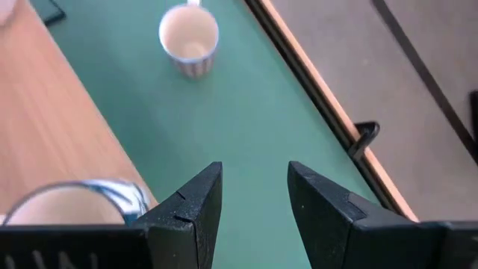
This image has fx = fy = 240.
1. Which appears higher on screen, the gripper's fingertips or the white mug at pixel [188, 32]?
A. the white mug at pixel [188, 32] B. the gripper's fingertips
A
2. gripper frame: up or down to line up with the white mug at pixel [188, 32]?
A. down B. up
B
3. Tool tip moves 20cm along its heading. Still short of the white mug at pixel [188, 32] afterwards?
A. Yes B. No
A
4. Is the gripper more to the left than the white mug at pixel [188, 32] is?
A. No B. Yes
A
